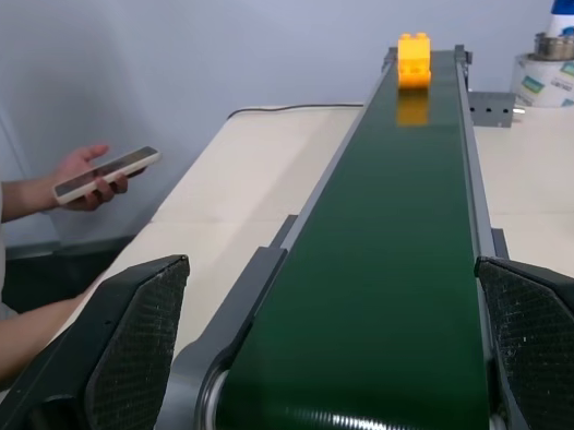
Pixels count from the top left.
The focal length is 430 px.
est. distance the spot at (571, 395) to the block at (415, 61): 0.423 metres
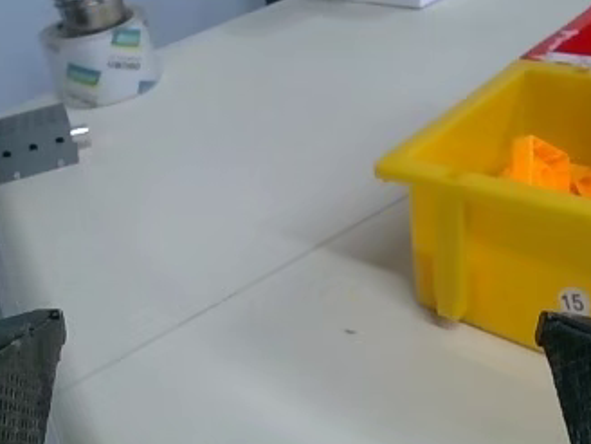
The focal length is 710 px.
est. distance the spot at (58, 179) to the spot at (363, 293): 0.258 metres
